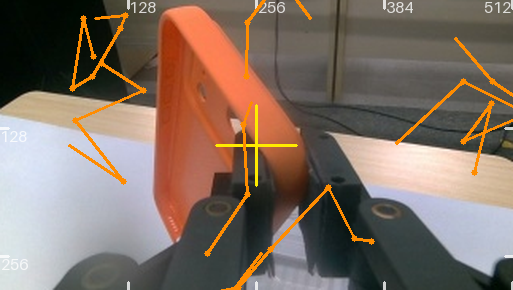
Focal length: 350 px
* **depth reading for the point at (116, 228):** 0.36 m
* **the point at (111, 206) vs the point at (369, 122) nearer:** The point at (111, 206)
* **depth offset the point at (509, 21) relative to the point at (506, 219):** 0.89 m
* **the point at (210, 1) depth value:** 1.45 m
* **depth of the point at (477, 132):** 1.48 m
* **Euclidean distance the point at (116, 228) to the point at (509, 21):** 1.46 m
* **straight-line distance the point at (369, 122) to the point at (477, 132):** 0.44 m
